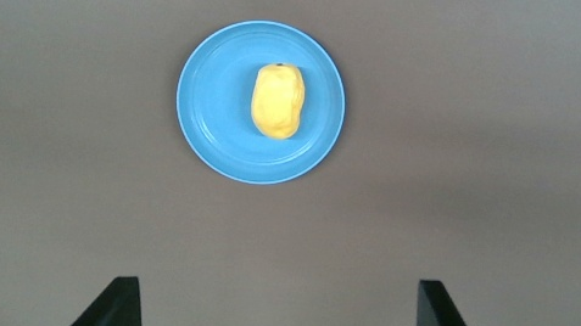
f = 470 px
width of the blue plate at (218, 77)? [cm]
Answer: approx. 20.3 cm
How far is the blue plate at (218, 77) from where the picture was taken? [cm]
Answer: approx. 57.2 cm
